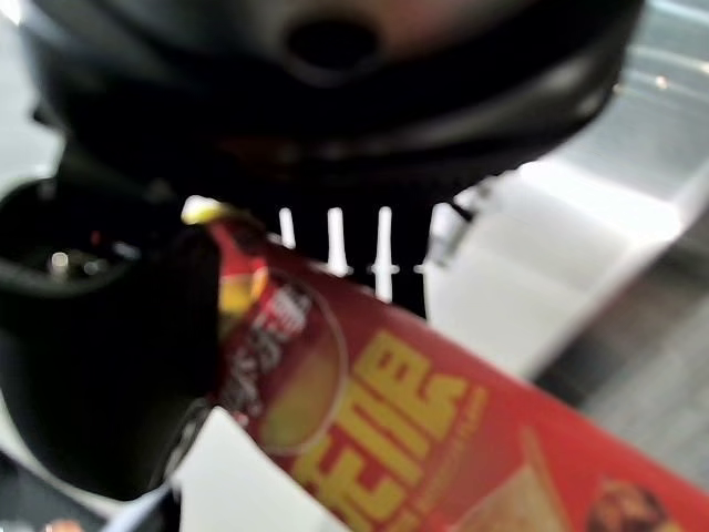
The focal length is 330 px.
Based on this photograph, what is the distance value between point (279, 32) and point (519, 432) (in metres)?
0.083

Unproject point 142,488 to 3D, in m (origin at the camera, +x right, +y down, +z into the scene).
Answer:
(-0.046, 0.045, 0.072)

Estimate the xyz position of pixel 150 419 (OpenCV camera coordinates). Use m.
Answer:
(-0.040, 0.028, 0.066)

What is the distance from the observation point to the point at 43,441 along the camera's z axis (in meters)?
0.064

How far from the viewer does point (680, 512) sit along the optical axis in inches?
2.45

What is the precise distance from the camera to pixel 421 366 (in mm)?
72

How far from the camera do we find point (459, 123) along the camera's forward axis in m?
0.060

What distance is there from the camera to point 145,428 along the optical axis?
66 millimetres

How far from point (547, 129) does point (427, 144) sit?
21mm

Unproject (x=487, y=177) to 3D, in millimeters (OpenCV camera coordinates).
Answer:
(27, -20, 69)

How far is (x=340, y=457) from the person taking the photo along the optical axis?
0.227ft

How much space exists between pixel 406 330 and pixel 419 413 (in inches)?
0.69

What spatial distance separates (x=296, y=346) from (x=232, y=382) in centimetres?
1.7

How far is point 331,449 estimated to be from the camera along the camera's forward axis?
0.069 metres

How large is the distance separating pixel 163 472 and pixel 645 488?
0.342 ft

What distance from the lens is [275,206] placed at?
74 millimetres

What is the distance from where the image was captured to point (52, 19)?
0.163 ft
